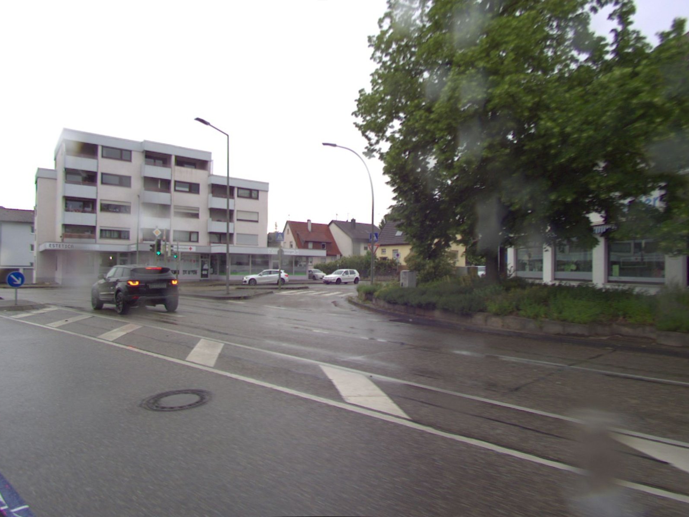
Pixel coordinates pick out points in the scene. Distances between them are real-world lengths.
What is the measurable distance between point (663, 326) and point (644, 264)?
13.8 metres

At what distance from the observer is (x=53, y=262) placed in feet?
154

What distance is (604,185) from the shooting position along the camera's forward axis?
32.8ft

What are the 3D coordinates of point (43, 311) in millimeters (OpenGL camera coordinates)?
(-11131, -1909, -15403)

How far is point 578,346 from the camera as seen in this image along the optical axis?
30.8ft

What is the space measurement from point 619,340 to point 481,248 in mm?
4255

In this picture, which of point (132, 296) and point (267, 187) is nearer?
point (132, 296)

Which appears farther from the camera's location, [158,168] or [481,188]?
[158,168]

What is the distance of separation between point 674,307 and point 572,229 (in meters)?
2.83

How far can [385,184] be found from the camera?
49.2 feet

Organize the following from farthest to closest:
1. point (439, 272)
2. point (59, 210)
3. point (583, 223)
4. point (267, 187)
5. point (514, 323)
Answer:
point (267, 187) → point (59, 210) → point (439, 272) → point (583, 223) → point (514, 323)

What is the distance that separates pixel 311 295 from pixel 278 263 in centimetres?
2367

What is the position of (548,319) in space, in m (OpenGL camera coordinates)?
(4.95, -1.45, -10.68)

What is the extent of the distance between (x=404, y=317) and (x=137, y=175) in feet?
137

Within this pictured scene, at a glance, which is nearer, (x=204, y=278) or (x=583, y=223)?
(x=583, y=223)

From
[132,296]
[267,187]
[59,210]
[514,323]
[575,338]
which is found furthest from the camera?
[267,187]

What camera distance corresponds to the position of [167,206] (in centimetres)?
4819

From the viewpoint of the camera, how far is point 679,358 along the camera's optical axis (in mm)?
8244

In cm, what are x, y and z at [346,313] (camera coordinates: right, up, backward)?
(8, -198, -1586)

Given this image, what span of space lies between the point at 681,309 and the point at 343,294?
20.4 m

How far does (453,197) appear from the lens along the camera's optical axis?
15535mm

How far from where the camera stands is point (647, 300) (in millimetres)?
11195

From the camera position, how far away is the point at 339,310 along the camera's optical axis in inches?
670
